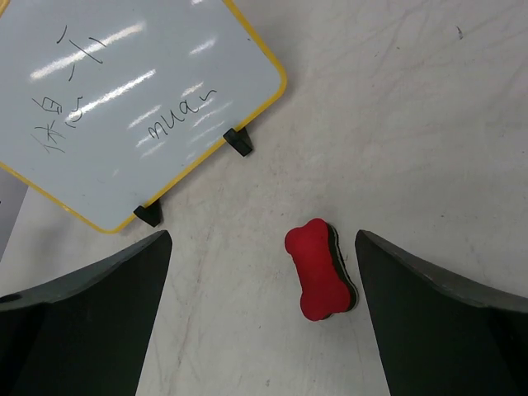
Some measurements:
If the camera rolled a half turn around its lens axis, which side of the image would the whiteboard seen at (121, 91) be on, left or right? right
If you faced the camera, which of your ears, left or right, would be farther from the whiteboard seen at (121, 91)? left
